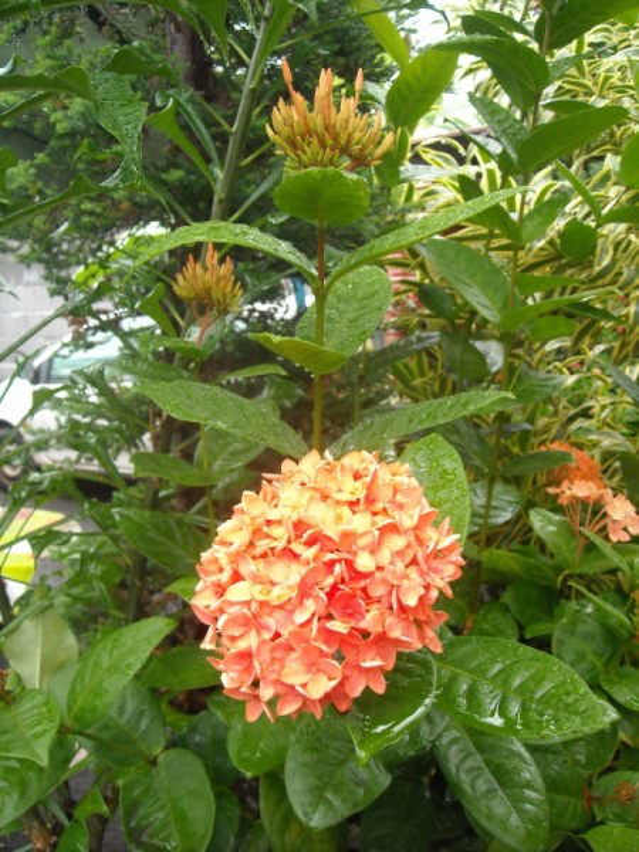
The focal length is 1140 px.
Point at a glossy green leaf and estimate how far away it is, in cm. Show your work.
Location: (416, 232)
Edges: (327, 279), (520, 189)
Apparent size = sqrt((520 - 327)^2 + (279 - 189)^2) = 213 px
Physical size: about 7.9 cm
Distance = focal length * physical size / apparent size = 1140 * 7.9 / 213 = 42.3 cm
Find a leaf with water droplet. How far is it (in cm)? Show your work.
Location: (394, 705)
Edges: (355, 750), (432, 658)
Apparent size = sqrt((432 - 355)^2 + (750 - 658)^2) = 120 px
Physical size: about 4.3 cm
Distance = focal length * physical size / apparent size = 1140 * 4.3 / 120 = 40.9 cm
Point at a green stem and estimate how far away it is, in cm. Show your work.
Location: (318, 338)
Edges: (318, 452), (321, 222)
Apparent size = sqrt((321 - 318)^2 + (452 - 222)^2) = 230 px
Physical size: about 10.0 cm
Distance = focal length * physical size / apparent size = 1140 * 10.0 / 230 = 49.6 cm
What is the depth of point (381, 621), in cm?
40.5
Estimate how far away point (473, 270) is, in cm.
62.0
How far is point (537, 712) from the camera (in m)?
0.42
